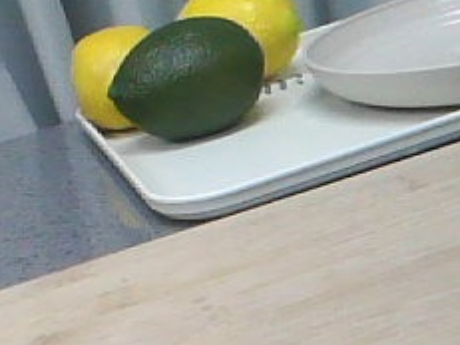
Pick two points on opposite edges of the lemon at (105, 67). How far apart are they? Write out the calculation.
Physical span ~ 6.0 cm
Endpoints: (96, 125), (113, 26)
Apparent span = sqrt((113 - 96)**2 + (125 - 26)**2) = 100 px
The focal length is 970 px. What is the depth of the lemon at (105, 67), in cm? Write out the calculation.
Distance from the camera = focal length * physical span / apparent span = 970 * 6.0 / 100 = 58.2 cm
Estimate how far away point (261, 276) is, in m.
0.334
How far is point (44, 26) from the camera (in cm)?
67.3
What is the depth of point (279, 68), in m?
0.623
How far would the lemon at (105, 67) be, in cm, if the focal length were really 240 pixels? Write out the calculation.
Distance from the camera = focal length * physical span / apparent span = 240 * 6.0 / 100 = 14.4 cm
